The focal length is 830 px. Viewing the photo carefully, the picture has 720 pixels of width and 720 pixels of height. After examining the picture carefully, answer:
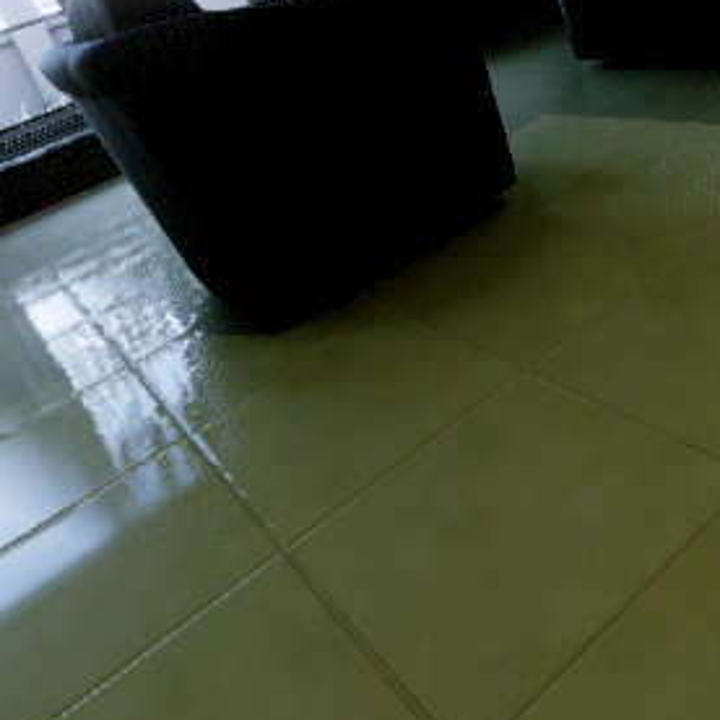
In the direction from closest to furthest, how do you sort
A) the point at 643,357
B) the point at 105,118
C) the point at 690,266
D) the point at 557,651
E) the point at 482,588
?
the point at 557,651 < the point at 482,588 < the point at 643,357 < the point at 690,266 < the point at 105,118

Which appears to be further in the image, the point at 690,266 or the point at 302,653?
the point at 690,266

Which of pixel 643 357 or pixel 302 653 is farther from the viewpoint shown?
pixel 643 357

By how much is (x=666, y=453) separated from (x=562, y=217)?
0.94 m

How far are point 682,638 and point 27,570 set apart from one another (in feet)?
3.70

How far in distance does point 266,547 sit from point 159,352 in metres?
0.95

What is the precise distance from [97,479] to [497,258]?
0.95 m

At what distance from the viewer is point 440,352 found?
1683 millimetres

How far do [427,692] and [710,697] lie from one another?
12.7 inches

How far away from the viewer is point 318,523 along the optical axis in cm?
140

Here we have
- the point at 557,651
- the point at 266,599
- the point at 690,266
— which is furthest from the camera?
the point at 690,266

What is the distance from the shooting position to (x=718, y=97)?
229cm

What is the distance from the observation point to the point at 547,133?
2.58 m

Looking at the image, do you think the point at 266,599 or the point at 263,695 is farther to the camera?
the point at 266,599

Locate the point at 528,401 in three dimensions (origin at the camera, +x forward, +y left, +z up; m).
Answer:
(1.43, -0.30, -0.06)

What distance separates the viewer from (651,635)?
3.21ft

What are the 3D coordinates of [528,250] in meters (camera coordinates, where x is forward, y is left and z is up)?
(1.91, -0.40, 0.26)

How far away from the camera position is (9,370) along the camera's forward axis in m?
2.52

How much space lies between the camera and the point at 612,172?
211 centimetres

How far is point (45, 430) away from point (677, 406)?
4.74 feet

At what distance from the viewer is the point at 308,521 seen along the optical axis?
1414mm

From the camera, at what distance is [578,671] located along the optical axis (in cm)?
99

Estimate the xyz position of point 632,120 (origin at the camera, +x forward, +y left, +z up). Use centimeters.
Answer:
(239, -85, 74)
